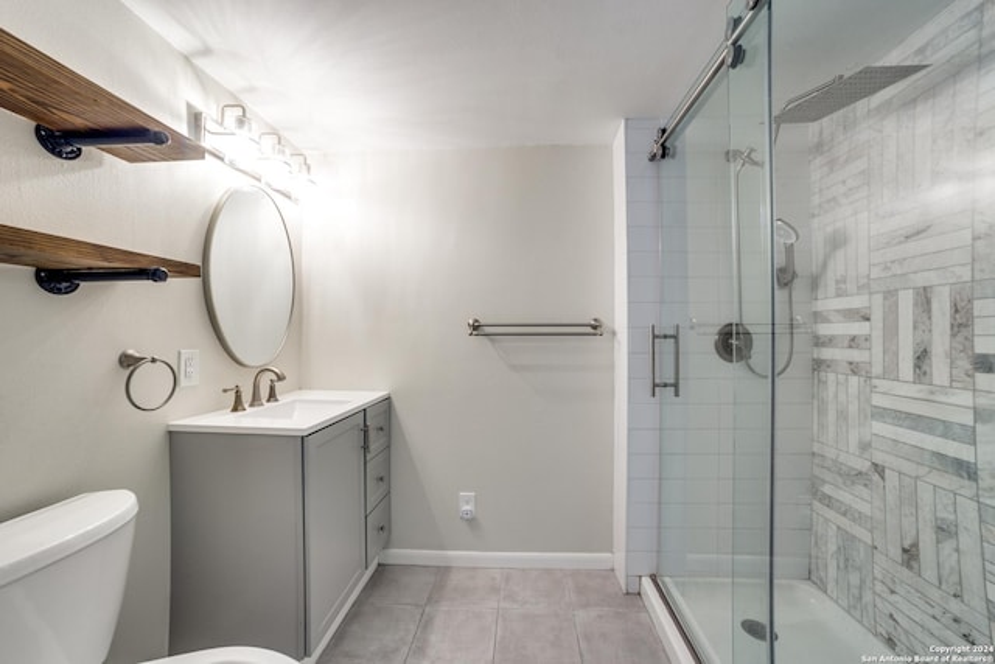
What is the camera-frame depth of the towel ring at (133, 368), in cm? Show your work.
Edges: (148, 356), (148, 412)
Physical span across the view ~ 16.3 cm
Apparent span = 412 - 356 = 56 px
Focal length ~ 430 px
Distance from the camera = focal length * physical span / apparent span = 430 * 16.3 / 56 = 125.2 cm
